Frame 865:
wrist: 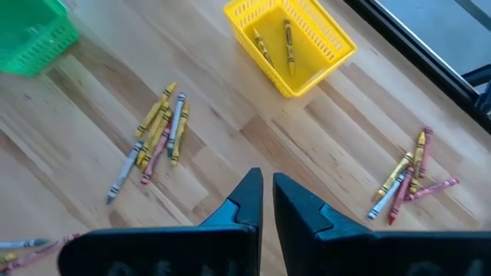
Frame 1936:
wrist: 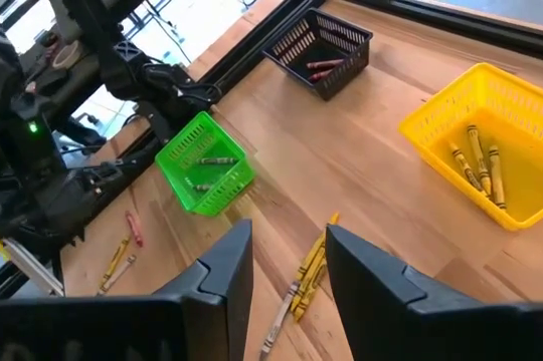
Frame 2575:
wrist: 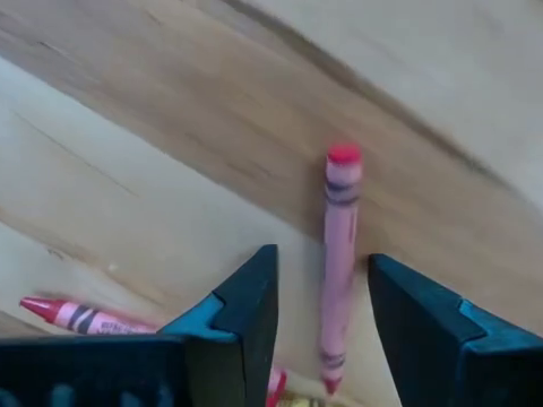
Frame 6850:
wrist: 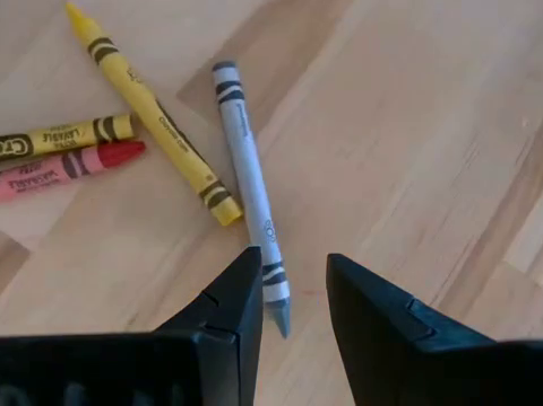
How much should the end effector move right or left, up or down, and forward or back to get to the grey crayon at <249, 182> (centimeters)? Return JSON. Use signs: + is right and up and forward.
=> {"right_cm": -1.7, "up_cm": 2.0, "forward_cm": 2.0}
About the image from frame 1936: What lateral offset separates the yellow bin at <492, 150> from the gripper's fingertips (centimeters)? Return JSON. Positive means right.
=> {"right_cm": 22.5}
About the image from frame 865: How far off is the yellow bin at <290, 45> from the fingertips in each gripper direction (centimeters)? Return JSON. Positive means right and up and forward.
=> {"right_cm": 5.0, "up_cm": 5.5, "forward_cm": 30.1}
